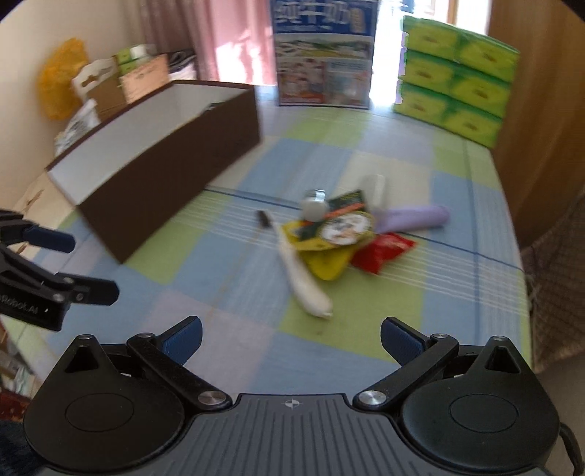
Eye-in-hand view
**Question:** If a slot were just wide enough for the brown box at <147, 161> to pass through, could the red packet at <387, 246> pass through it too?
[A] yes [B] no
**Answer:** A

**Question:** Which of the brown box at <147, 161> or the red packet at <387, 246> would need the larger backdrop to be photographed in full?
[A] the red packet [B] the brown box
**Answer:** B

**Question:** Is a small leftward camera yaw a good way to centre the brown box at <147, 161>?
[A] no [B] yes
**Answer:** B

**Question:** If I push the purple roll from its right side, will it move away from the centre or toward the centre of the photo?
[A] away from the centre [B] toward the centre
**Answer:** B

